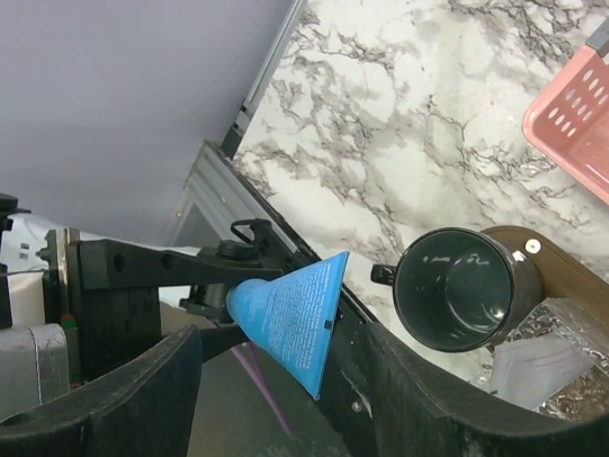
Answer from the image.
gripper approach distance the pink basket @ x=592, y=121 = 9.1 in.
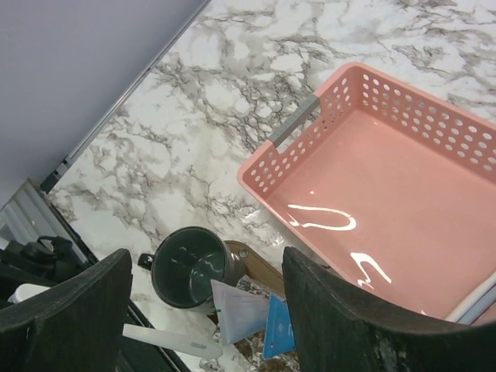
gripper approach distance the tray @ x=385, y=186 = 8.5 in.
